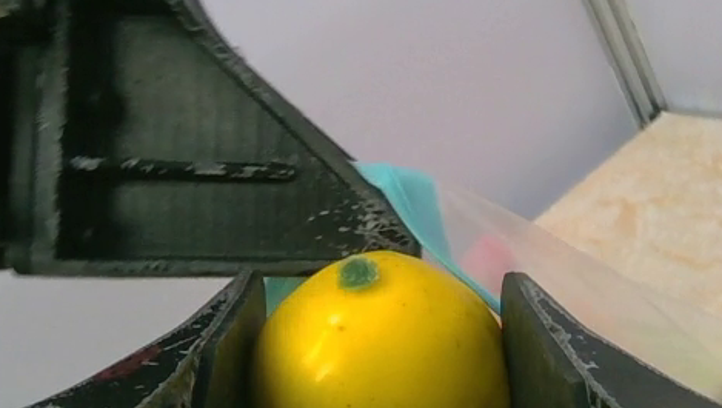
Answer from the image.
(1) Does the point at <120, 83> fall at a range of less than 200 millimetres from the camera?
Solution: yes
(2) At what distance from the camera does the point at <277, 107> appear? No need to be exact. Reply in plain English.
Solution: I'd estimate 152 millimetres.
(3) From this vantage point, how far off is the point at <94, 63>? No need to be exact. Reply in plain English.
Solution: It's roughly 151 millimetres from the lens.
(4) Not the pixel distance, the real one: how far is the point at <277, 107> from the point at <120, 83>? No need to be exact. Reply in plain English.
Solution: Estimated: 35 millimetres.
